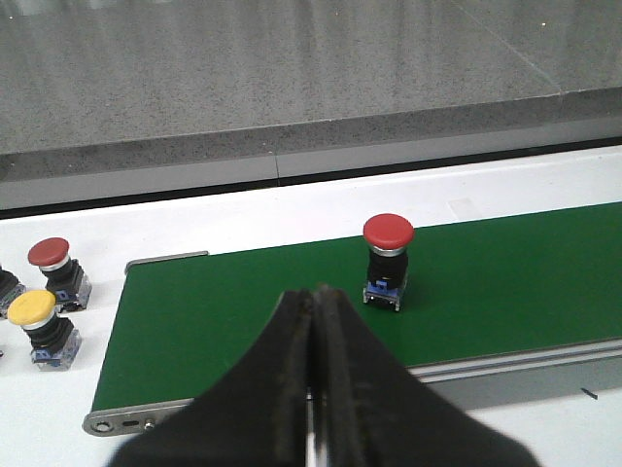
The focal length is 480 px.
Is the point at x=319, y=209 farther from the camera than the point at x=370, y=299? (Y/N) Y
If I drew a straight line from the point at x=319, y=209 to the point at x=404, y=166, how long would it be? 14.6 centimetres
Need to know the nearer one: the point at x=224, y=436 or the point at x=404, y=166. the point at x=224, y=436
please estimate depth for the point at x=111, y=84 72.9 centimetres
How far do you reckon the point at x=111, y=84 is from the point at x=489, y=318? 63.1 centimetres
